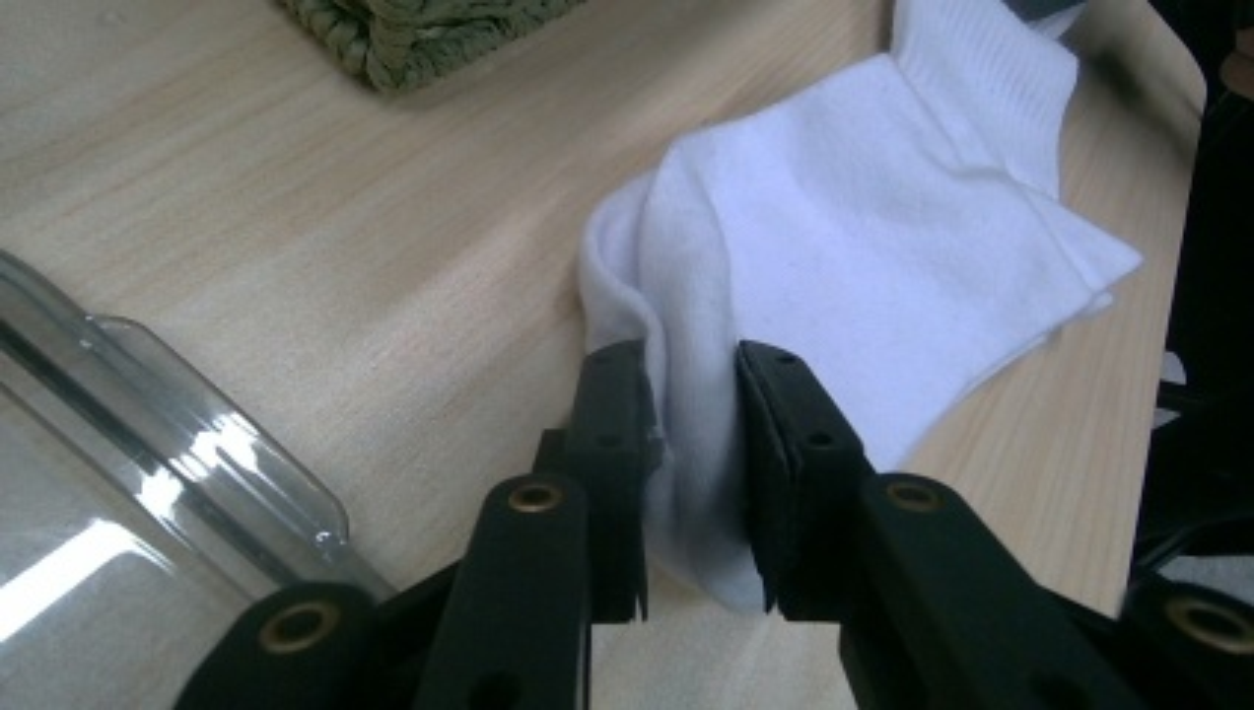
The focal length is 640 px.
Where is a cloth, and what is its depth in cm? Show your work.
Position in the image: (847, 229)
Opposite edges: (707, 131), (949, 406)
Span in the image = √((949 − 707)² + (406 − 131)²) = 366 px
Real span ≈ 8.5 cm
Depth = focal length × real span ÷ span in the image = 640 × 8.5 ÷ 366 = 14.9 cm
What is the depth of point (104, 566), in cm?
7.7
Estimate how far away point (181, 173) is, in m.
0.097
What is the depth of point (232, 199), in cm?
9.9
